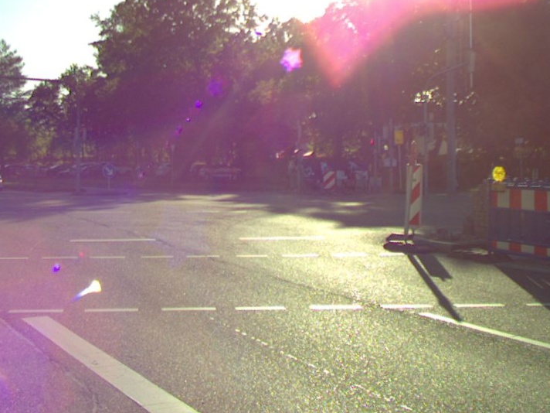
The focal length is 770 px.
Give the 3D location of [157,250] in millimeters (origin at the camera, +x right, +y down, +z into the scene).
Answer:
(-1895, 697, 12260)

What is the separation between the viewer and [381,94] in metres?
53.2

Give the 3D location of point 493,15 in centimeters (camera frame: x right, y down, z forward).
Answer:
(1351, -1174, 5049)

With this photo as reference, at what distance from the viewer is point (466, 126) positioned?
5084 cm

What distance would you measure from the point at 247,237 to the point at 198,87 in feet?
147

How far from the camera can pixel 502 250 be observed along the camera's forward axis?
1110cm

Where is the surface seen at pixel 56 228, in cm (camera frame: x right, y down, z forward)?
(-477, 49, 1636)

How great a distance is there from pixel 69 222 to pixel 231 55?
45.1 meters

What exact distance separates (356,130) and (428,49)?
6813 millimetres

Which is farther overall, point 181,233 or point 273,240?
point 181,233

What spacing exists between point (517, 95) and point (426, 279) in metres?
42.6

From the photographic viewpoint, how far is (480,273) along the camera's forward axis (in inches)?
404

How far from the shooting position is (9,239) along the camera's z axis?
1380 centimetres

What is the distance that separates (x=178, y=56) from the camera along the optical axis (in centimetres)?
5950

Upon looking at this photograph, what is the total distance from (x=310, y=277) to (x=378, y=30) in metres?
51.4

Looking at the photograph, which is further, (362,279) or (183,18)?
(183,18)

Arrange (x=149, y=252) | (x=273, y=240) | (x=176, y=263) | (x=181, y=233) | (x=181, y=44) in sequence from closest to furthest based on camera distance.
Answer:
(x=176, y=263), (x=149, y=252), (x=273, y=240), (x=181, y=233), (x=181, y=44)

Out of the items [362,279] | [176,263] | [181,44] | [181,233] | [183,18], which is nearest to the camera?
[362,279]

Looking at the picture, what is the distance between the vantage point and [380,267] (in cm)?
1072

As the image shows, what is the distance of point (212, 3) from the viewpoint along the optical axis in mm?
62216

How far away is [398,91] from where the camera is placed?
177 ft

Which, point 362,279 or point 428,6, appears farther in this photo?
point 428,6

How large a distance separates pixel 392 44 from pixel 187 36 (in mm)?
14779
